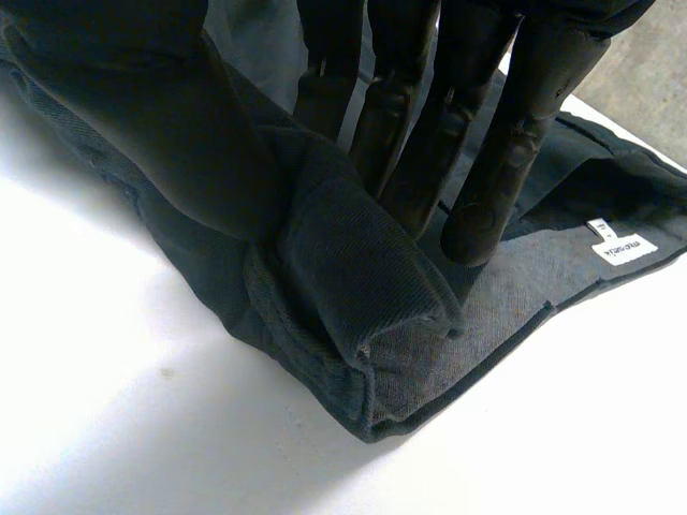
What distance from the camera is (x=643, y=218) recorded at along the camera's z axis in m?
0.295

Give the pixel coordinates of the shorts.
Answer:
[365,278]

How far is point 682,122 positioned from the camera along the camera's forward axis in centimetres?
57.5

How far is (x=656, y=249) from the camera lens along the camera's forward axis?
26.9cm

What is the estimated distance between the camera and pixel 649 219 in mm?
296
